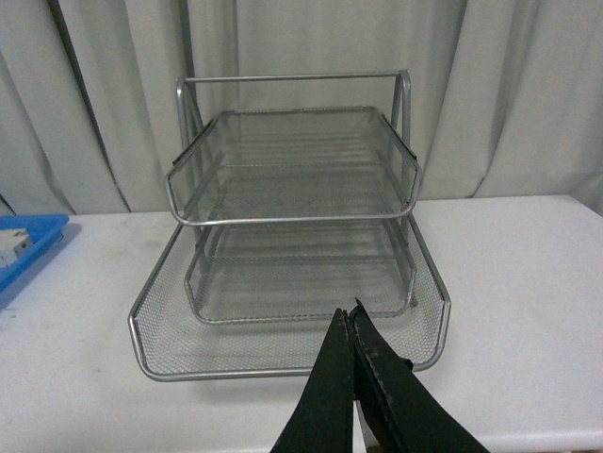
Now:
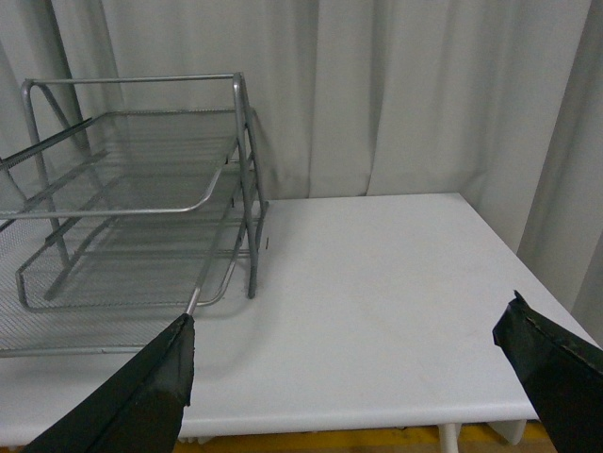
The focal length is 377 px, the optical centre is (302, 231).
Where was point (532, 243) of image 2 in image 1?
hidden
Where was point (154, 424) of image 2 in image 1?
on the gripper
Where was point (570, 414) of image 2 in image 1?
on the gripper
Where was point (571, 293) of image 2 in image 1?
hidden
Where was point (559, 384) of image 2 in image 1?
on the gripper
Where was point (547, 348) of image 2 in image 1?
on the gripper
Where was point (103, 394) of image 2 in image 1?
on the gripper
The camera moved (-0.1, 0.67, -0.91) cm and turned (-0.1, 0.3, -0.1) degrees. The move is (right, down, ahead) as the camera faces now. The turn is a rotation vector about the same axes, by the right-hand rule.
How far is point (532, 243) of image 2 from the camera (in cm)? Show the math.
Match in image 1: hidden, so can't triangulate
Estimated depth ~ 79.6 cm
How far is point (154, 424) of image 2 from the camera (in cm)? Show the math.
Match in image 1: it moves with the camera, so can't triangulate
Estimated depth ~ 7.7 cm
